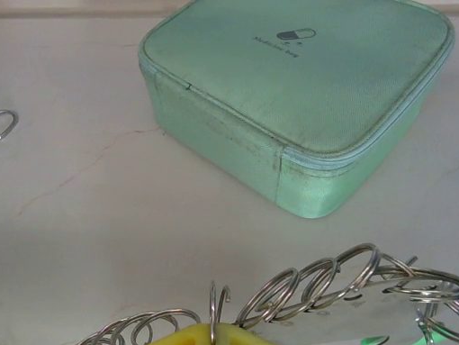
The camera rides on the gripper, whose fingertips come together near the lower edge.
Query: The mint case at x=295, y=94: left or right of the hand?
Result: right
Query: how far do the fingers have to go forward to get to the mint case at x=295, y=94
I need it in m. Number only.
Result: 0.252
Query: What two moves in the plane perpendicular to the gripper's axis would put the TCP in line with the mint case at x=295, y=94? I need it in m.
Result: 0.071 to the right / 0.029 up
